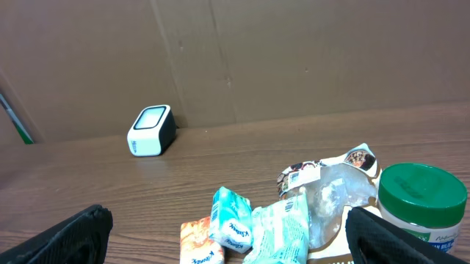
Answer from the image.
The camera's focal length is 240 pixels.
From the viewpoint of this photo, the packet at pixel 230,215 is 29.4 cm away.
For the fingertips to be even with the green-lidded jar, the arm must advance 10.3 cm.
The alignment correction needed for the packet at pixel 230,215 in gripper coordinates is 0.3 cm left and 14.7 cm down.
